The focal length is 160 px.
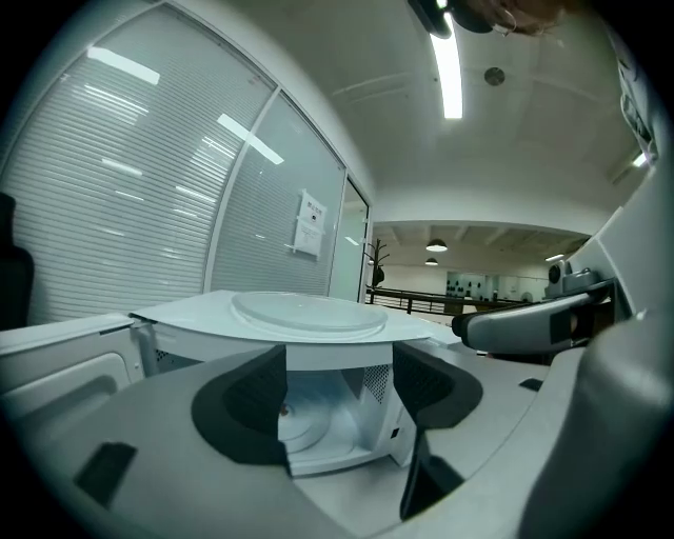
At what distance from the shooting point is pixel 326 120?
126.2cm

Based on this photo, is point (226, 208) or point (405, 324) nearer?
point (405, 324)

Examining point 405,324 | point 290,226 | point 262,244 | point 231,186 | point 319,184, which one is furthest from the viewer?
point 319,184

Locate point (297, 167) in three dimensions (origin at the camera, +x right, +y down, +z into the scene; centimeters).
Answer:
(-30.8, -74.3, 104.8)

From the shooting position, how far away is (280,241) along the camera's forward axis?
100.0 centimetres

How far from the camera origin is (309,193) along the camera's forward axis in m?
1.187

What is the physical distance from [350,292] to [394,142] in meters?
2.479

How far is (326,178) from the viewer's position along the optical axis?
137.3cm

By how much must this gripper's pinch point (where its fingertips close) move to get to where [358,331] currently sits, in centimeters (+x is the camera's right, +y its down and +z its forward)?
(1.6, 2.5, 8.0)

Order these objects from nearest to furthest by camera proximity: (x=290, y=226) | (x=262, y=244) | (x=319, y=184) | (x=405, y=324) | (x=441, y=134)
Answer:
1. (x=405, y=324)
2. (x=262, y=244)
3. (x=290, y=226)
4. (x=319, y=184)
5. (x=441, y=134)

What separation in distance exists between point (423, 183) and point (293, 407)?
2.866 meters

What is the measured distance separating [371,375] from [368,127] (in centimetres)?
290.3

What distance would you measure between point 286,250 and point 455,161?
2848 mm

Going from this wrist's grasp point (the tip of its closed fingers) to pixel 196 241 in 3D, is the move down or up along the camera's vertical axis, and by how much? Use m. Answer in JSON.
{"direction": "up", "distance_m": 0.170}

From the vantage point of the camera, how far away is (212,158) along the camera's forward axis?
553mm

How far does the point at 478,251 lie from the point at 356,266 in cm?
372.7

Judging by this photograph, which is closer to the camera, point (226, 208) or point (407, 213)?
point (226, 208)

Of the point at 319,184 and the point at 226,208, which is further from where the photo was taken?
the point at 319,184

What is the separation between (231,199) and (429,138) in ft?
9.298

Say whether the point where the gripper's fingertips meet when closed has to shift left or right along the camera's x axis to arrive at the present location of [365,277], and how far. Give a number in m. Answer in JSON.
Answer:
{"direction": "right", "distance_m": 0.394}

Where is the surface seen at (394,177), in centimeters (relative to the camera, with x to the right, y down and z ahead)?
(92.4, -152.0, 238.3)

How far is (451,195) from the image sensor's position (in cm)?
195.0

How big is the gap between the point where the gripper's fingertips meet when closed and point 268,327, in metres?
0.097

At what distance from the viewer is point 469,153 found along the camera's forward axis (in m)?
1.833

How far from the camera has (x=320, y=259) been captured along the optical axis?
1.388 meters

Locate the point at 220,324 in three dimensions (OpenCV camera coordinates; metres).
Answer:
(-0.121, 0.058, 0.136)

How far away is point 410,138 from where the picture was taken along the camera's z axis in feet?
6.495
